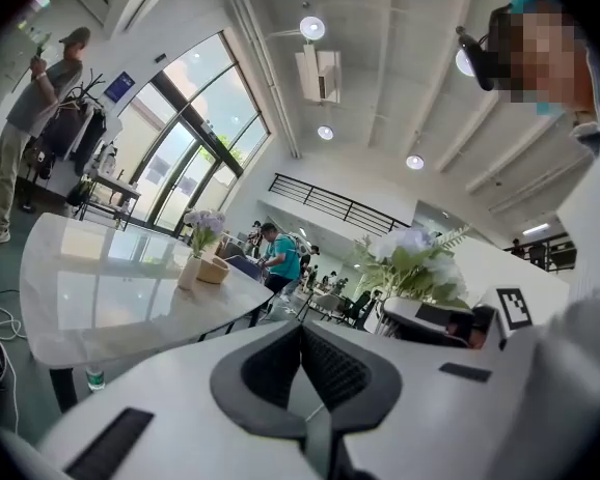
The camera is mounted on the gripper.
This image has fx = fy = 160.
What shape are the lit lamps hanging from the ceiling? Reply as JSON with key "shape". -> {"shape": "round"}
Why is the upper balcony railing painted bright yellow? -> It isn't yellow, it's black.
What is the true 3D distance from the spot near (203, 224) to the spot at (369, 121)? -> roughly 4.96 m
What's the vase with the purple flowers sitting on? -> The glossy white table.
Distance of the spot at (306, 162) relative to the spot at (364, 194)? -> Looks like 2.11 m.
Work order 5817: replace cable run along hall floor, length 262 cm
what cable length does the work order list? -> The work order lists a cable length of 262 cm.
